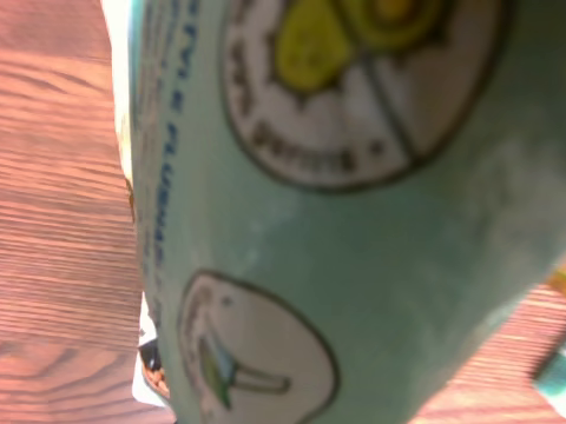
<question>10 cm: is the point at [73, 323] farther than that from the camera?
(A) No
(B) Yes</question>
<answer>(B) Yes</answer>
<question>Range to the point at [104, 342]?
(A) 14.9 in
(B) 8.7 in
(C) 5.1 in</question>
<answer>(B) 8.7 in</answer>
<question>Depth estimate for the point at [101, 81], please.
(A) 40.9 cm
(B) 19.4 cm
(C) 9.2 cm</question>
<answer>(B) 19.4 cm</answer>
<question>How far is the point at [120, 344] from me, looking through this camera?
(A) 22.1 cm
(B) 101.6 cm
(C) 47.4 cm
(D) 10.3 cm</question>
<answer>(A) 22.1 cm</answer>
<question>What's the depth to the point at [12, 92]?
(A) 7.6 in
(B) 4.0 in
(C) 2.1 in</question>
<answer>(A) 7.6 in</answer>
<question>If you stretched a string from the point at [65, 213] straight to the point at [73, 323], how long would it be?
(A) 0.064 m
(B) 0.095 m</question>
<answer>(A) 0.064 m</answer>
